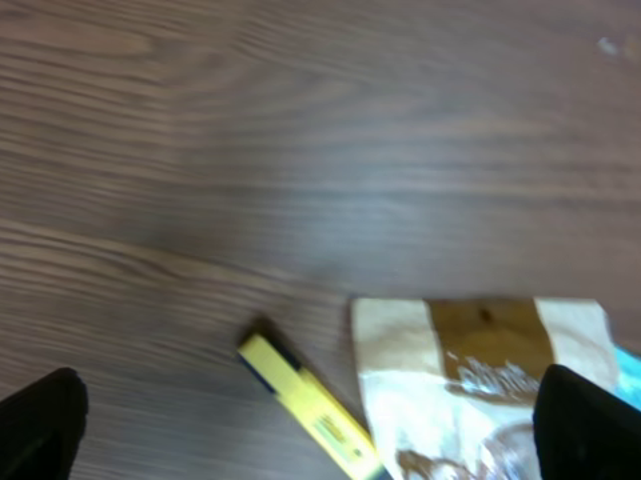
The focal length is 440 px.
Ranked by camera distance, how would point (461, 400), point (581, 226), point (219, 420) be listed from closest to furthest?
point (461, 400), point (219, 420), point (581, 226)

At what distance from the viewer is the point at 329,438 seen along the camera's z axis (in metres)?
0.252

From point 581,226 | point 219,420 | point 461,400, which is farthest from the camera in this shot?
point 581,226

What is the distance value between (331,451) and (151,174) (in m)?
0.195

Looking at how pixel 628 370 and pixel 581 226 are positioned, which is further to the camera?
pixel 581 226

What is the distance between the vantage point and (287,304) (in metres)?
0.262

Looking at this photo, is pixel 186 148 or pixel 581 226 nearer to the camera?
pixel 186 148

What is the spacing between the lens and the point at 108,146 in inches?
9.78

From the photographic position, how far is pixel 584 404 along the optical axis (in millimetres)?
82

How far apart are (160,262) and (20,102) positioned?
0.125m

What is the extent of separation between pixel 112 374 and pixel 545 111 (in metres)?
0.310

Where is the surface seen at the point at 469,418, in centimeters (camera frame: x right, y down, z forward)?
(8.1, 9.7, 24.0)

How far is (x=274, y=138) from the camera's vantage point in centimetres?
25.9

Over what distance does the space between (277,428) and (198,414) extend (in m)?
0.049

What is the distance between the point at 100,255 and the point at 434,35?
24.1cm

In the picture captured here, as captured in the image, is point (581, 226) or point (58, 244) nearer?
point (58, 244)

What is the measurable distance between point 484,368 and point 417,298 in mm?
55

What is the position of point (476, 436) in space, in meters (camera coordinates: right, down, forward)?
(0.085, 0.108, 0.242)

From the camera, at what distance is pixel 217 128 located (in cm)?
25.5

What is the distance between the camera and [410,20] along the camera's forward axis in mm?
266

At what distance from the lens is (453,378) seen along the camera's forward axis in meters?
0.239

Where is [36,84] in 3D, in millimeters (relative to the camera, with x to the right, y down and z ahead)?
(-167, -91, 243)

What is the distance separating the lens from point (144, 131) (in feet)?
0.822
